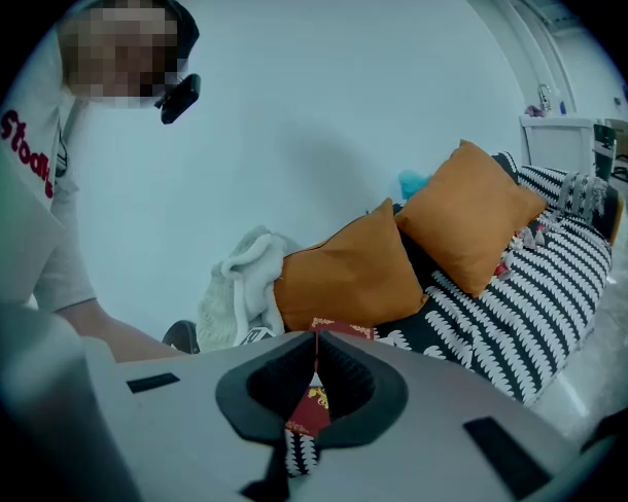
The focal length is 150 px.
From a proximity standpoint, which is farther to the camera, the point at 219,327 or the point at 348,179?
the point at 348,179

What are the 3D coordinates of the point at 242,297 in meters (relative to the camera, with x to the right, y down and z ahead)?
(-0.223, 0.146, 0.449)

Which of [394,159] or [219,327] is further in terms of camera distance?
[394,159]

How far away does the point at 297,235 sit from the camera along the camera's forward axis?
64.6 cm

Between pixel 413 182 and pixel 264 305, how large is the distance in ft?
2.384

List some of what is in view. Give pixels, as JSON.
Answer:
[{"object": "book", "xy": [339, 329]}]

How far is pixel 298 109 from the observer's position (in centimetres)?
46.2

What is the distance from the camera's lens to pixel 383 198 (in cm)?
59.4

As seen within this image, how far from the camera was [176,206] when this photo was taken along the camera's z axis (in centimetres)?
58.0

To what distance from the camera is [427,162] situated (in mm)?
531

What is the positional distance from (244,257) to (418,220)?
570 millimetres

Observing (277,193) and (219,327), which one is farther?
(277,193)

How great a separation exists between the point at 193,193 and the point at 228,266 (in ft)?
1.416

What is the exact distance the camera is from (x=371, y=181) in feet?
1.868

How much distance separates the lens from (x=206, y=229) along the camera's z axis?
62.9 cm

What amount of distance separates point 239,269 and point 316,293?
24.8 centimetres

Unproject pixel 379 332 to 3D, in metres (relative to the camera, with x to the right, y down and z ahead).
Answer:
(0.222, 0.278, 0.469)

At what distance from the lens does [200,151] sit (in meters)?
0.500
